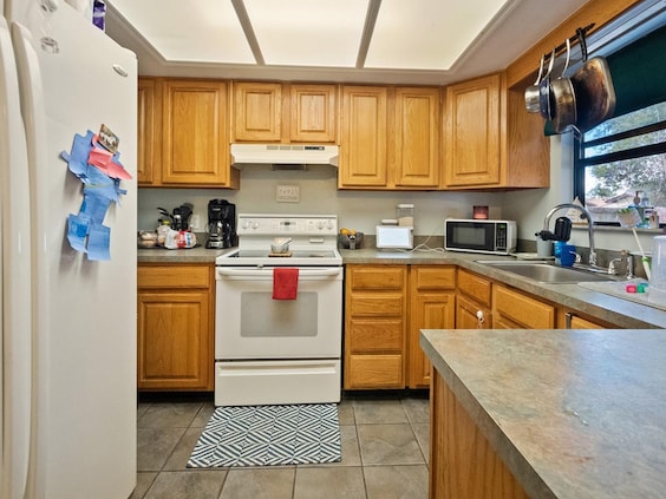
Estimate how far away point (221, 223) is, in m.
2.537
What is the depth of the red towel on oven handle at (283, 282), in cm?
204.9
